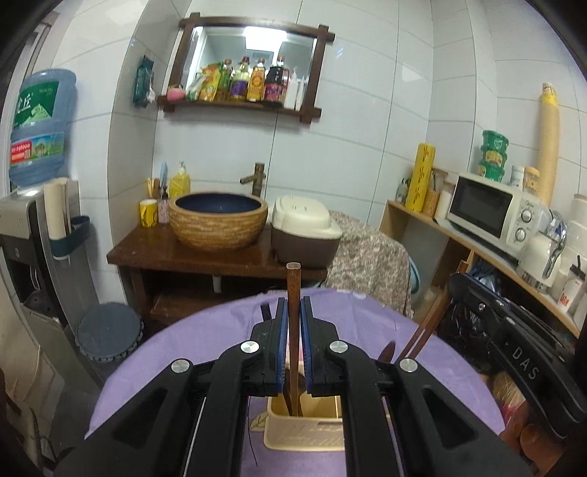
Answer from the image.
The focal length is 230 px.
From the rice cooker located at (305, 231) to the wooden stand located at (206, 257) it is 13.1 inches.
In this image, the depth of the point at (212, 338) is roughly 15.6 inches.
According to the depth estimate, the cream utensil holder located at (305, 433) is 7.1 inches from the camera.
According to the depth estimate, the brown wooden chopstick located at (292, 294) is 4.4 inches from the camera.
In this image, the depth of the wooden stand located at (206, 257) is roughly 27.5 inches.
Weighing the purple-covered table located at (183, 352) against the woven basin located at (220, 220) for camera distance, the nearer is the purple-covered table.
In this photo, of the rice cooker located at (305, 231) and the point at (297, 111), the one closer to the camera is the rice cooker located at (305, 231).
